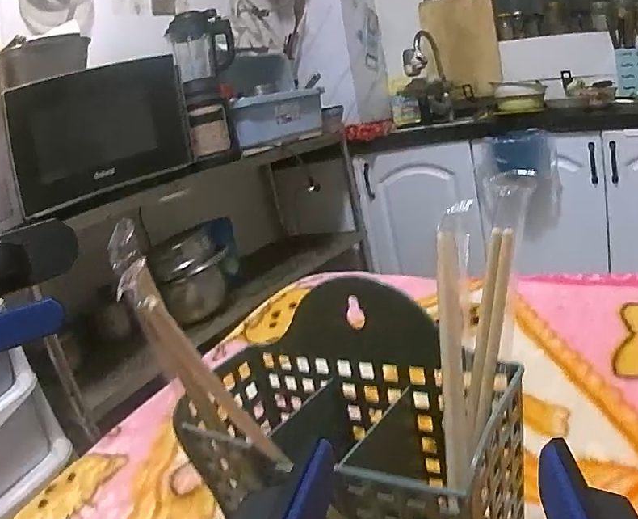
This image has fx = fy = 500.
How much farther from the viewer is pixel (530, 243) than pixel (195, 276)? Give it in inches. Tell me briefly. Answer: Pixel (530, 243) is farther by 12.1 in.
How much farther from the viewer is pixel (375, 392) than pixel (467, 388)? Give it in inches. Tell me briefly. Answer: Pixel (375, 392) is farther by 2.2 in.
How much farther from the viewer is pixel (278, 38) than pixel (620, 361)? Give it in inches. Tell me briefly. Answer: Pixel (278, 38) is farther by 62.2 in.
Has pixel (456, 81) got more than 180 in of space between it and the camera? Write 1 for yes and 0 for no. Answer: 0
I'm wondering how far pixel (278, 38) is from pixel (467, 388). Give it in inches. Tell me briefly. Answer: My estimate is 79.3 in.
